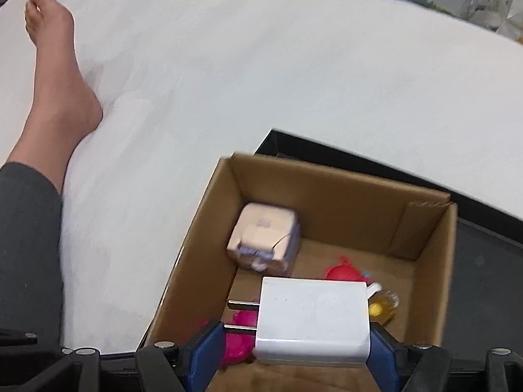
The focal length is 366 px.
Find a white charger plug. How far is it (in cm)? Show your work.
Position in the image: (313, 322)
Endpoints: (258, 319), (369, 326)
Apparent size = sqrt((369 - 258)^2 + (326 - 319)^2) = 111 px
True size ≈ 4.2 cm
Distance = focal length * true size / apparent size = 366 * 4.2 / 111 = 13.8 cm
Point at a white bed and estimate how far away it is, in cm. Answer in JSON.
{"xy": [284, 65], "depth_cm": 43.1}
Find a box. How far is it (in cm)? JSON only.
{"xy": [434, 271], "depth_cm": 21.7}
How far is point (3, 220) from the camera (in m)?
0.290
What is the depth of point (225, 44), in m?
0.464
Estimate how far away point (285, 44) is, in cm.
45.0
